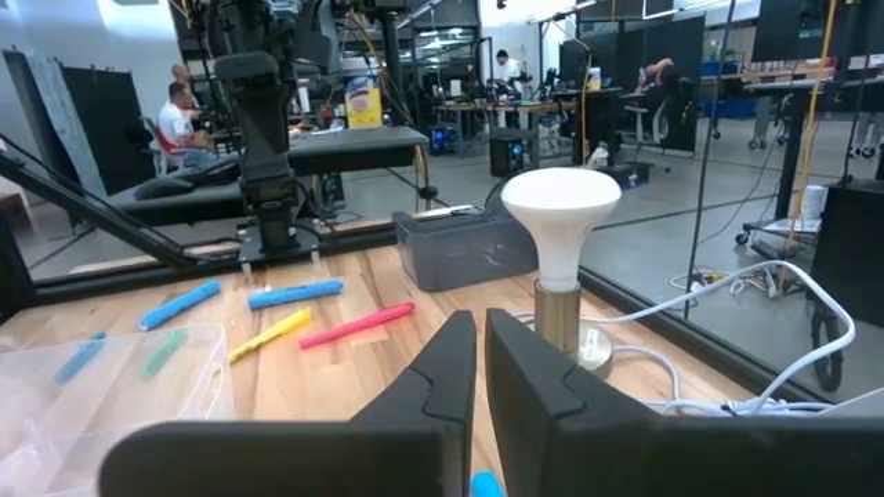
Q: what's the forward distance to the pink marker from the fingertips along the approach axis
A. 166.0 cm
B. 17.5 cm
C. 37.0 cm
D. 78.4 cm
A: C
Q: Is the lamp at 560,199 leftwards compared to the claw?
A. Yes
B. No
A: B
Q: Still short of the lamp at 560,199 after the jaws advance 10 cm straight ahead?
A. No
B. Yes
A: B
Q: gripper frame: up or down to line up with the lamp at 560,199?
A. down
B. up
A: A
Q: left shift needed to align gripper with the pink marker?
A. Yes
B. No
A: A
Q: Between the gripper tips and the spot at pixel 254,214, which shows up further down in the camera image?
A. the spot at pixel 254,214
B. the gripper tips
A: B
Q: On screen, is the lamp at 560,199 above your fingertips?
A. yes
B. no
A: A
